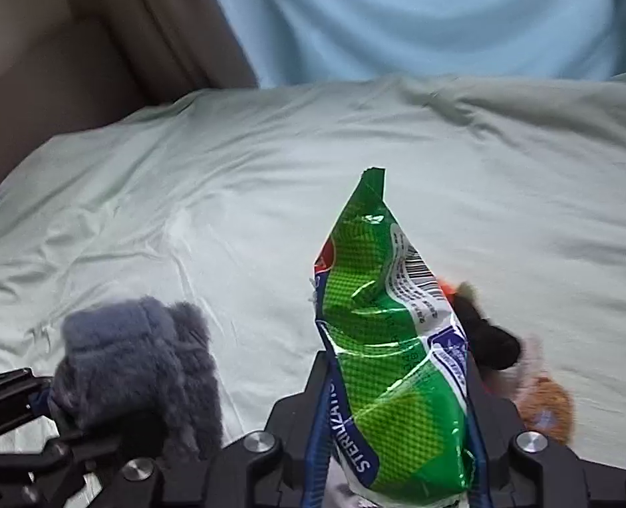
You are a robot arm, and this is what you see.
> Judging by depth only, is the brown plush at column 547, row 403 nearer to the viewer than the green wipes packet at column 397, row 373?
no
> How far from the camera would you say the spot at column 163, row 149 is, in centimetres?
91.5 cm
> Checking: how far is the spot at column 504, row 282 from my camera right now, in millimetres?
364 mm
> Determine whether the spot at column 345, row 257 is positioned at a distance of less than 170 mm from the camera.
yes
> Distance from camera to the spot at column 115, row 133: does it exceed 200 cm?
no
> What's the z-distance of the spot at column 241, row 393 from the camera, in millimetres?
394 mm
